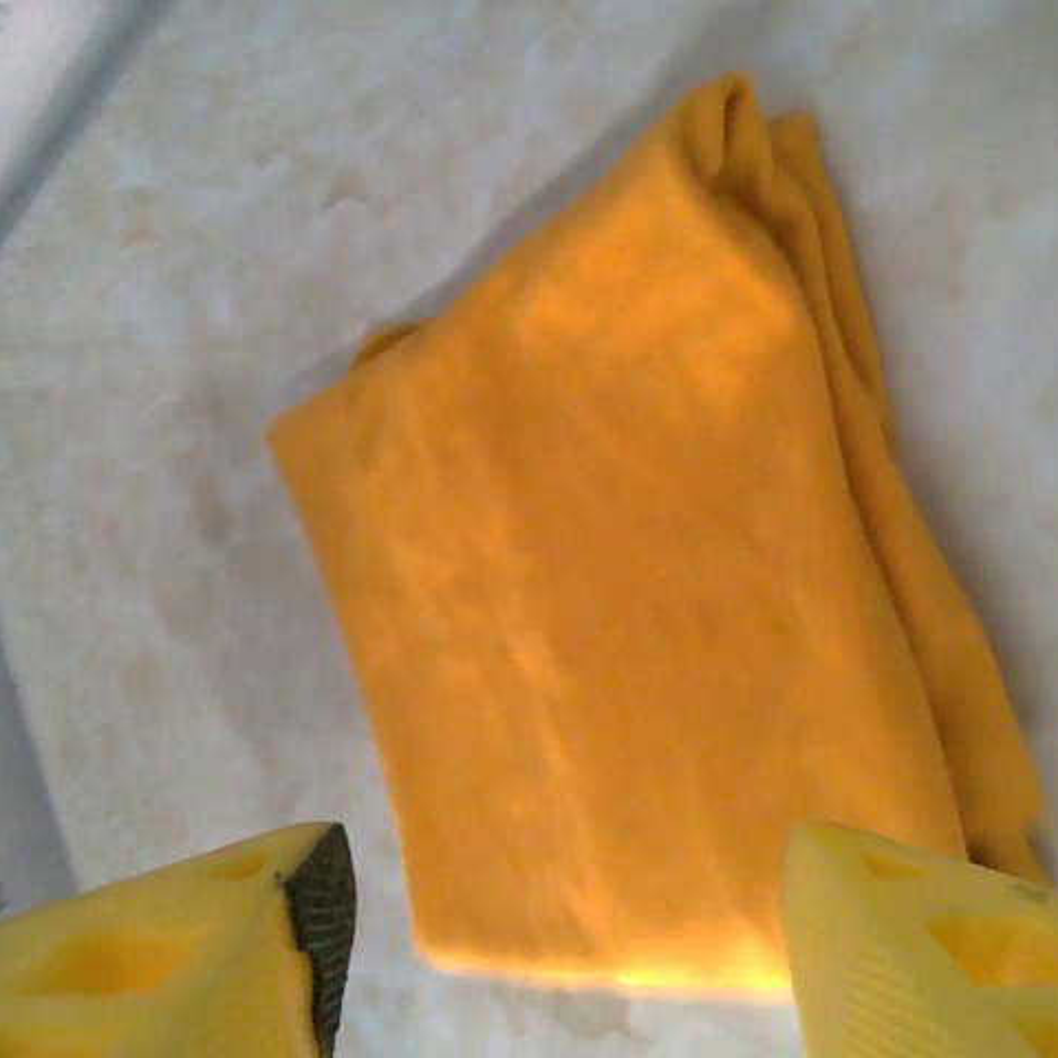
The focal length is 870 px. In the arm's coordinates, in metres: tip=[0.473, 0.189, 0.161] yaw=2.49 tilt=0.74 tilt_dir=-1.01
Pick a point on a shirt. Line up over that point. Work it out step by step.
Shirt: pixel (627, 640)
Spot straight below the gripper: (945, 601)
Offset right in the picture ≈ -0.073 m
Offset up in the picture ≈ -0.021 m
Picture right, in the arm's axes = (cos(yaw), sin(yaw)) = (cos(2.49), sin(2.49)) = (-0.795, 0.606)
Picture up, in the arm's axes = (-sin(yaw), cos(yaw)) = (-0.606, -0.795)
Move = offset right · picture right + offset up · picture up = -0.073 · (-0.795, 0.606) + (-0.021) · (-0.606, -0.795) = (0.071, -0.028) m
Goal = tip + move = (0.473, 0.189) + (0.071, -0.028) = (0.544, 0.161) m
Distance to move = √(0.071² + (-0.028)²) = 0.076 m
Lined up before the move (within 0.02 m)? 0.076 ≥ 0.02, so no
